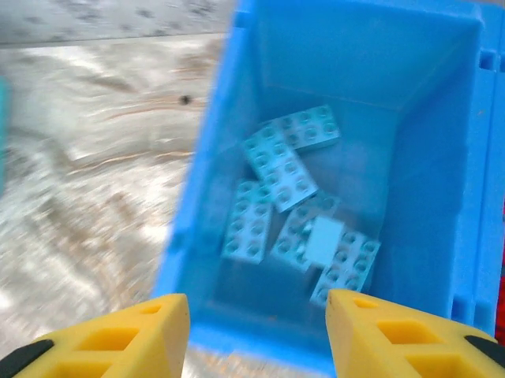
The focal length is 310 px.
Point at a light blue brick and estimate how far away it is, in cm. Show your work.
Pixel: (288, 248)
Edges: (287, 263), (323, 192)
Size in pixels = sqrt((323 - 287)^2 + (263 - 192)^2) = 80 px
Physical size: about 6.4 cm
Depth = focal length * physical size / size in pixels = 310 * 6.4 / 80 = 24.8 cm
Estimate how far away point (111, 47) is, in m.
0.315
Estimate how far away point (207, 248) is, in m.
0.206
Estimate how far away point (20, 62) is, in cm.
31.8
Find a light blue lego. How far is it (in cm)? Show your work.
Pixel: (253, 206)
Edges: (242, 260), (257, 182)
Size in pixels = sqrt((257 - 242)^2 + (260 - 182)^2) = 79 px
Physical size: about 6.4 cm
Depth = focal length * physical size / size in pixels = 310 * 6.4 / 79 = 25.1 cm
